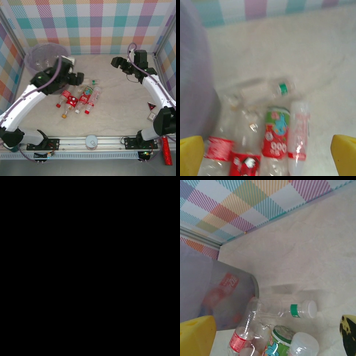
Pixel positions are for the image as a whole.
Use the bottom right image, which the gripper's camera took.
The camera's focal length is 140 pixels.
(1) For alignment with the red label @ (x=227, y=280), is a left correction of the hand required?
Solution: Yes
(2) How far must the end effector move forward until its tips are level with the red label @ (x=227, y=280)?
Solution: 11.6 inches
